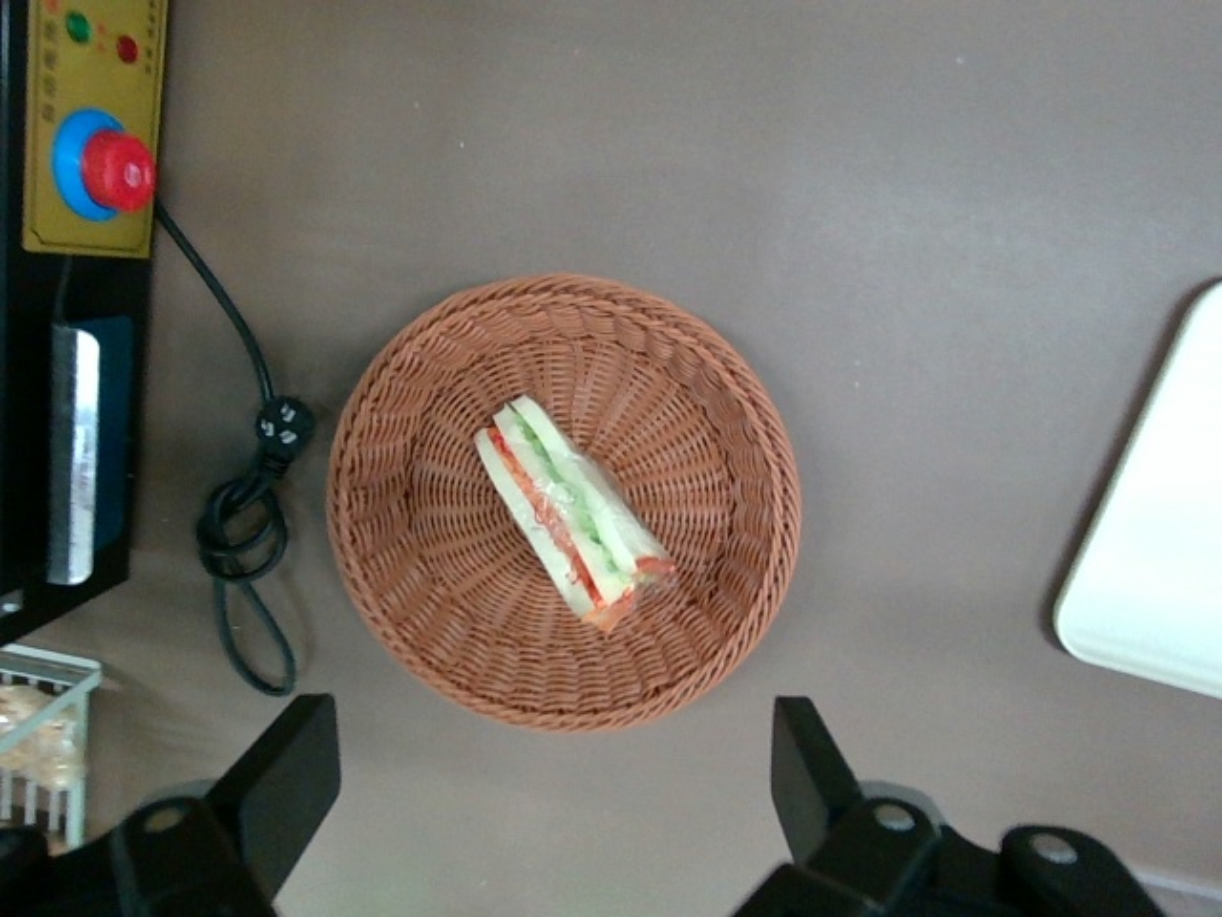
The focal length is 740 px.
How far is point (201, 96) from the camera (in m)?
0.458
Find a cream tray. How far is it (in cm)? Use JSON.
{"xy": [1154, 554], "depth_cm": 49.3}
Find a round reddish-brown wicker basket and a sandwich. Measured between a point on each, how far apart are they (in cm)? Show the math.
Round reddish-brown wicker basket: at (422, 612), depth: about 50.3 cm
Sandwich: at (571, 514), depth: about 41.0 cm
Gap in the image plane: about 12.9 cm
Depth gap = 50.3 - 41.0 = 9.3 cm
Straight-line distance = sqrt(gap in the image plane^2 + depth gap^2) = sqrt(12.9^2 + 9.3^2) = 15.9 cm
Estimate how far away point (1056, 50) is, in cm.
42.9
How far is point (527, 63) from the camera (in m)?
0.445
